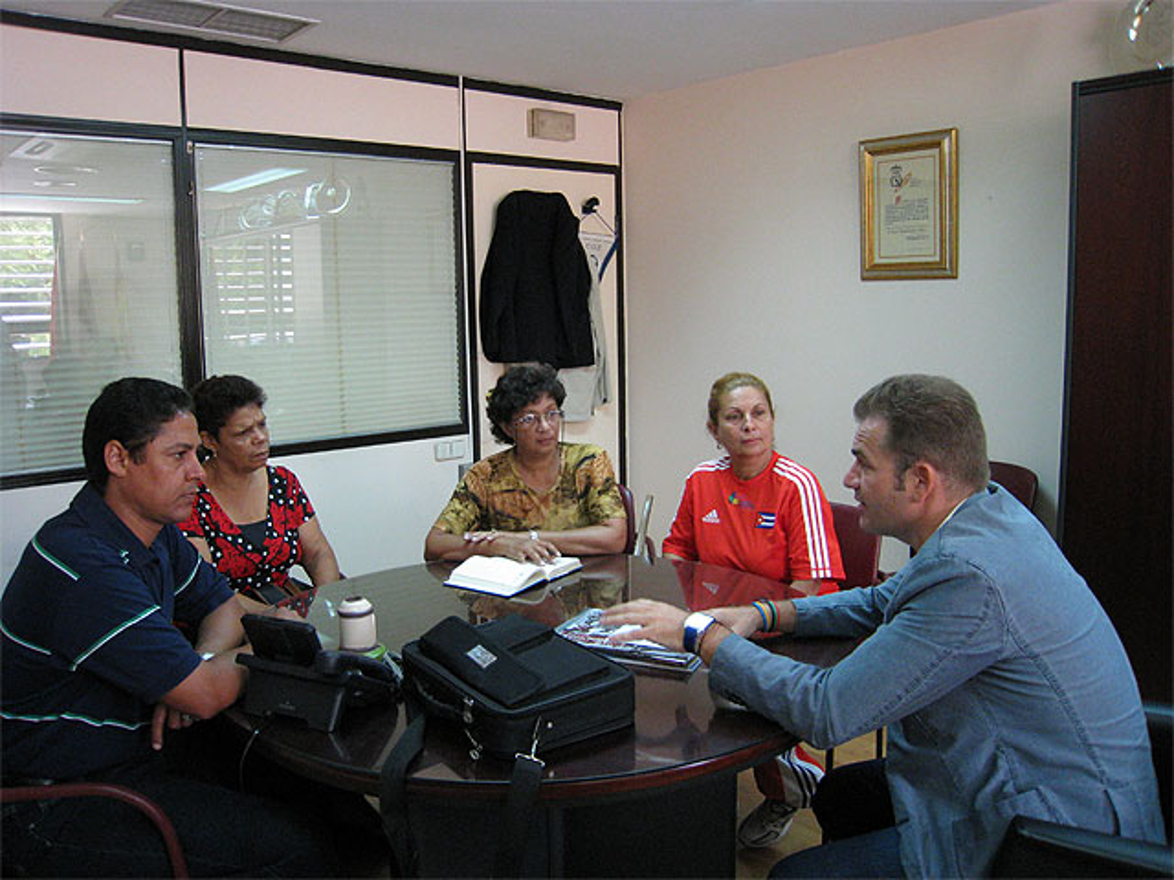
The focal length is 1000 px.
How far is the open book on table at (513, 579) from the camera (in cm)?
260.9
